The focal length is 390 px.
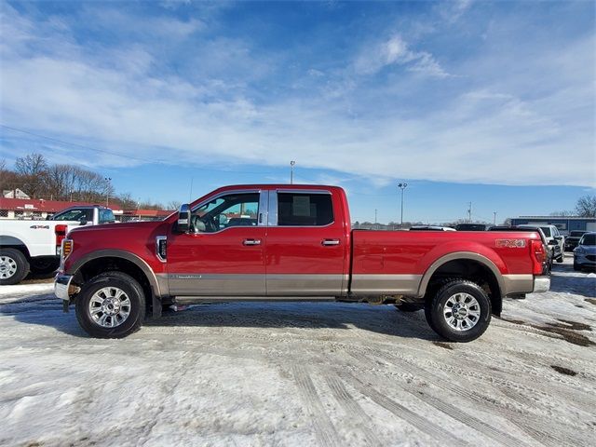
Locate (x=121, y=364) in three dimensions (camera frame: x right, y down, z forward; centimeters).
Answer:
(-192, 153, 427)

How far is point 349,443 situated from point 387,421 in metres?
0.48

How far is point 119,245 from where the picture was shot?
17.1 feet

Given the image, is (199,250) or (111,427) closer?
(111,427)

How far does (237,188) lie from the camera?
548cm

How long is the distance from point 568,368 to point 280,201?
13.3 ft

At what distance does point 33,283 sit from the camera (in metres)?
9.41

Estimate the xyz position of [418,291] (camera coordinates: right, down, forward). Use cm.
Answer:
(165, 93, 538)

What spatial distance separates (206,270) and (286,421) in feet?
8.31

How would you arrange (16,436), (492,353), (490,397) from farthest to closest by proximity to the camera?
1. (492,353)
2. (490,397)
3. (16,436)

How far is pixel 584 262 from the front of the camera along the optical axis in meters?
15.2

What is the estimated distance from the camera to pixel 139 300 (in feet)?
17.0

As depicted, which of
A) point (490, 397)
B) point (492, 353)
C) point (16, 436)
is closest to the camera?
point (16, 436)

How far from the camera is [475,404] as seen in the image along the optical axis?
3.62 meters

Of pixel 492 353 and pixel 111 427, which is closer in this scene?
pixel 111 427

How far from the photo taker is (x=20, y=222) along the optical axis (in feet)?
29.4

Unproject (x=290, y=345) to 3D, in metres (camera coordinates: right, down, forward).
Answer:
(-0.10, 1.57, 5.03)

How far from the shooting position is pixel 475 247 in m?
5.36

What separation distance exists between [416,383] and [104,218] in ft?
36.9

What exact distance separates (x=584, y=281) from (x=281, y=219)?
11.8 meters

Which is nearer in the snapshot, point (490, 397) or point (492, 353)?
point (490, 397)

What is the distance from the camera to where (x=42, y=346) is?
4.83 meters

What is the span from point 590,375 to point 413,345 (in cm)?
193
